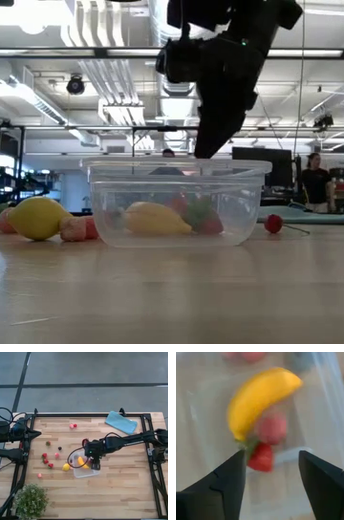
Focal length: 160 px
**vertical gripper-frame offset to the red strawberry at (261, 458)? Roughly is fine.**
down 3 centimeters

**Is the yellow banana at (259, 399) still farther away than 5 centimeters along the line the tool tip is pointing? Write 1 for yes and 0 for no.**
1

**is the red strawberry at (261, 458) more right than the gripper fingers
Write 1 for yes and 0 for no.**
0

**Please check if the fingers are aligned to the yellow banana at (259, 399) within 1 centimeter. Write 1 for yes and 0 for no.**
0

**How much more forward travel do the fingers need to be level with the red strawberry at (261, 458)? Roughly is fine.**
5 centimeters

